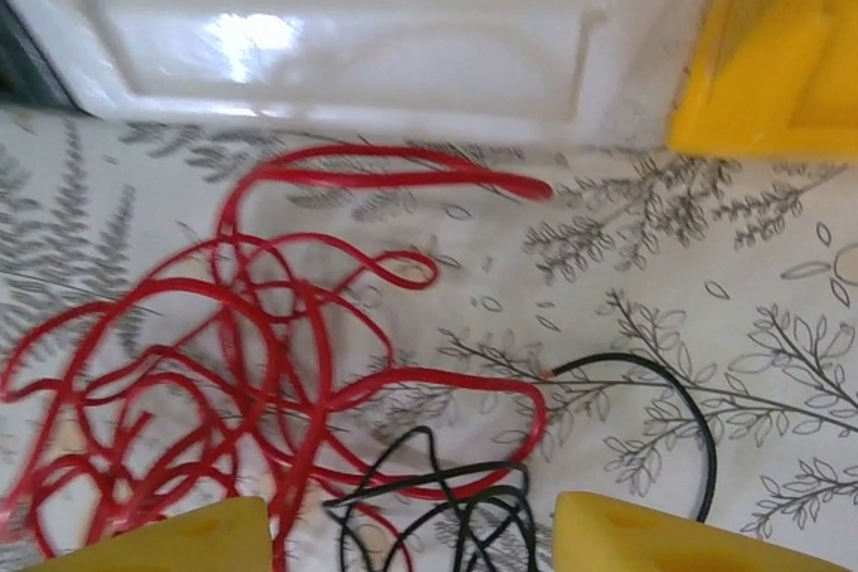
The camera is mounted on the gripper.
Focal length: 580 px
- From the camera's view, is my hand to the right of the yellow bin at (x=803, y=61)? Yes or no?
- no
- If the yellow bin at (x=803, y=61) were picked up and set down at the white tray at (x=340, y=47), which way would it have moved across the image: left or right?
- left
